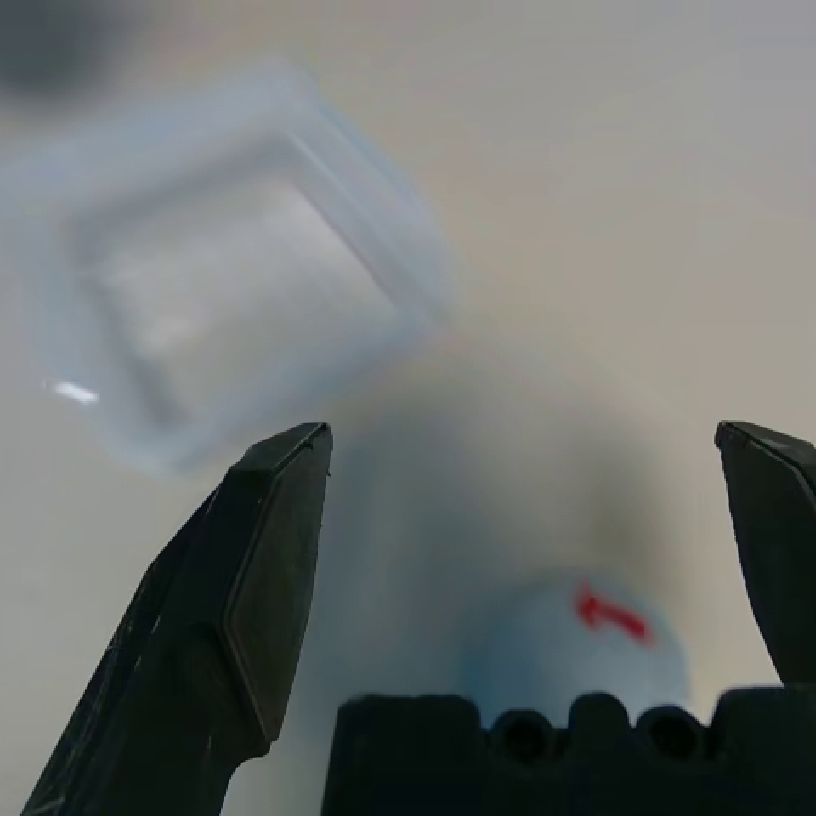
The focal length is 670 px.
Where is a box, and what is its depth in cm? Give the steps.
Location: (216, 255)
Opposite edges: (45, 339), (386, 162)
Span in pixels = √((386 − 45)² + (339 − 162)²) = 384 px
Real span ≈ 14.9 cm
Depth = focal length × real span ÷ span in pixels = 670 × 14.9 ÷ 384 = 26.0 cm
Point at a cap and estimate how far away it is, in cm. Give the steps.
Location: (570, 657)
Opposite edges: (467, 662), (673, 634)
Span in pixels = √((673 − 467)² + (662 − 634)²) = 208 px
Real span ≈ 5.7 cm
Depth = focal length × real span ÷ span in pixels = 670 × 5.7 ÷ 208 = 18.4 cm
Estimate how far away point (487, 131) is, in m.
0.296
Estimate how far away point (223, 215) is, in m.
0.273
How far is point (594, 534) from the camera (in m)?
0.198
